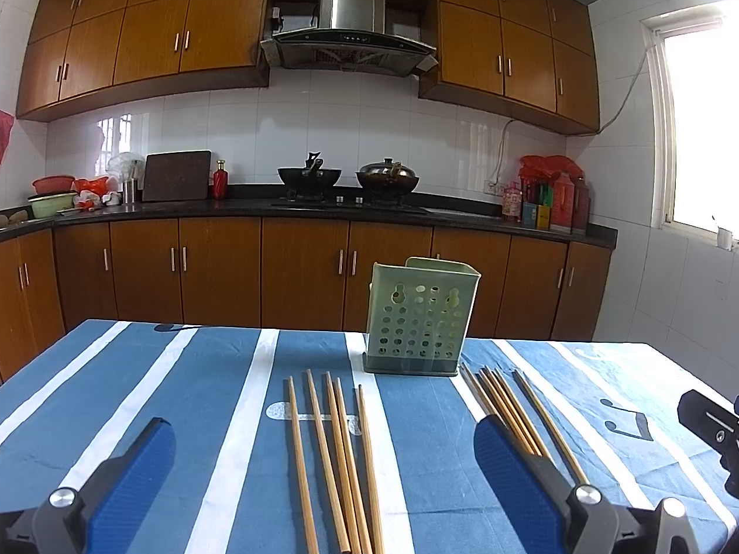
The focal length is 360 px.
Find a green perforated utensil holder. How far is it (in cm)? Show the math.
Position in the image: (419, 317)
Edges: (416, 374), (427, 257)
Span in pixels = √((427 − 416)² + (374 − 257)²) = 118 px
Real span ≈ 15.6 cm
Distance = focal length × real span ÷ span in pixels = 360 × 15.6 ÷ 118 = 47.6 cm
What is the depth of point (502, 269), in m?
1.594
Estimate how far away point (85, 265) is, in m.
1.500
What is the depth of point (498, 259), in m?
1.577
